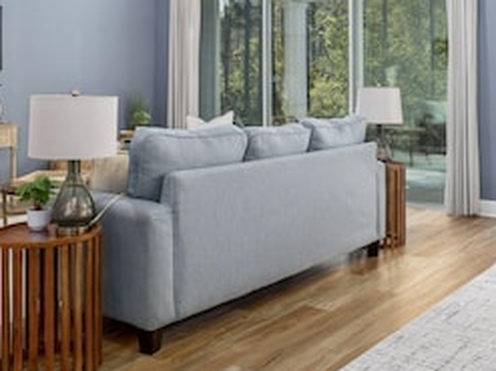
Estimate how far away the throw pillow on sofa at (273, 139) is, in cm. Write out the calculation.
Edge pixels: (247, 144), (309, 138)
True span ≈ 34.1 cm
Apparent span = √((309 − 247)² + (144 − 138)²) = 62 px
Focal length ≈ 660 px
Depth = focal length × true span / apparent span = 660 × 34.1 / 62 = 363.0 cm
